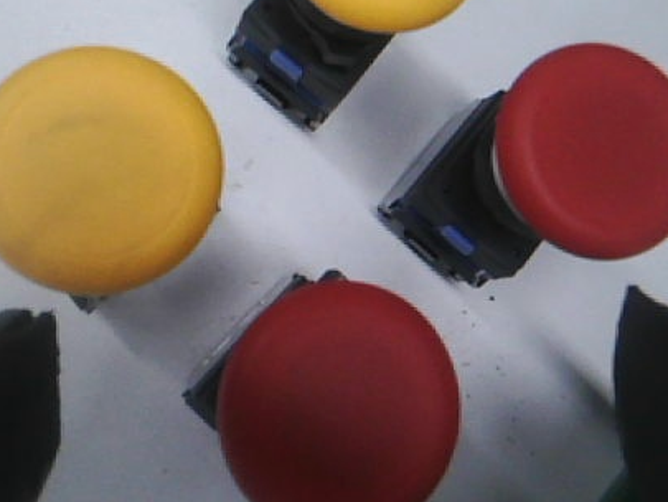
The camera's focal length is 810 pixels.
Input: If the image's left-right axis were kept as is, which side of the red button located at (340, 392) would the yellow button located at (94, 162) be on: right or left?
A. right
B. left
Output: B. left
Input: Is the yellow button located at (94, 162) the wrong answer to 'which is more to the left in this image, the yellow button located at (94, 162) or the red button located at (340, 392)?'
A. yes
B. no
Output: B. no
